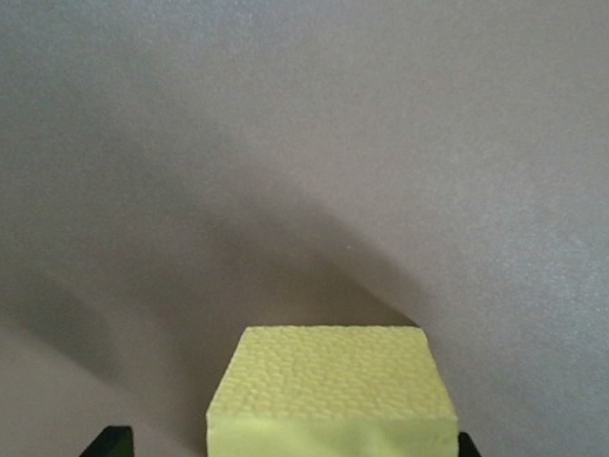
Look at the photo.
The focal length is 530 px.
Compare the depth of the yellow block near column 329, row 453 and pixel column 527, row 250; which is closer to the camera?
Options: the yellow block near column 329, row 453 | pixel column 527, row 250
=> the yellow block near column 329, row 453
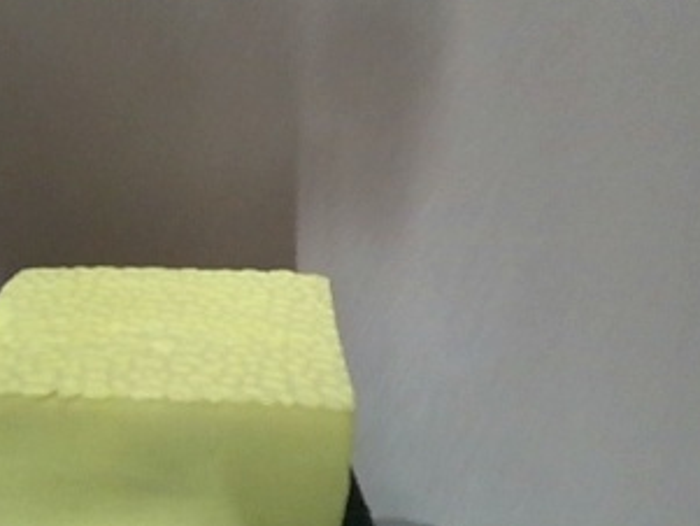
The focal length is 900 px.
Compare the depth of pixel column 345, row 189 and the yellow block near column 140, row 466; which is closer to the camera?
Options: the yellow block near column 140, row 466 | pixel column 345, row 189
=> the yellow block near column 140, row 466
